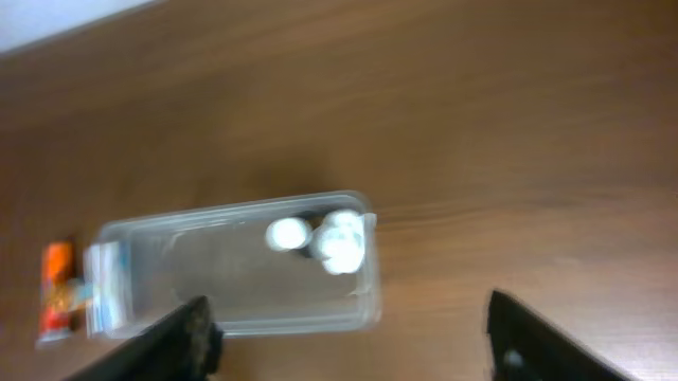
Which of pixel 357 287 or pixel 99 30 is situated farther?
pixel 99 30

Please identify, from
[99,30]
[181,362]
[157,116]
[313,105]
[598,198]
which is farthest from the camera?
[99,30]

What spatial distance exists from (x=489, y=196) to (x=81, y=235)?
0.591m

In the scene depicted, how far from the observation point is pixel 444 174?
0.415 m

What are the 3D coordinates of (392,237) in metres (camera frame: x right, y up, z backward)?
(0.069, -0.059, -0.420)

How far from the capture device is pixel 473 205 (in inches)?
15.87

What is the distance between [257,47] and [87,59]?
1.011ft

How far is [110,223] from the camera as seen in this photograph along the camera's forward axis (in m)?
0.516

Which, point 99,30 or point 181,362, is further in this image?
point 99,30

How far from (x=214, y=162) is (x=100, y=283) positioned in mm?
226

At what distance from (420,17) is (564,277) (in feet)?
1.172

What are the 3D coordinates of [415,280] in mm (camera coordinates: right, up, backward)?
(95, -109, -408)

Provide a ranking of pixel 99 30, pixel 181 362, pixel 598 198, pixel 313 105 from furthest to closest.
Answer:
pixel 99 30, pixel 313 105, pixel 598 198, pixel 181 362

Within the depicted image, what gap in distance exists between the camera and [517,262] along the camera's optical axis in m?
0.386

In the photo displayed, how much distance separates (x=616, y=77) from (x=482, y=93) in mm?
142

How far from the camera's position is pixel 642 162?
1.211 ft

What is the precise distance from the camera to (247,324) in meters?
0.450

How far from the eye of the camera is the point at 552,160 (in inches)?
15.32

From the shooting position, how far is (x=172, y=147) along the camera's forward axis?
506mm

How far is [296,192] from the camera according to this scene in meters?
0.455

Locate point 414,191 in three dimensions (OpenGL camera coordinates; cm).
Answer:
(9.6, -0.2, -42.0)

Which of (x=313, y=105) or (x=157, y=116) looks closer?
(x=313, y=105)

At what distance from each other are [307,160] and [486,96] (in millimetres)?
235
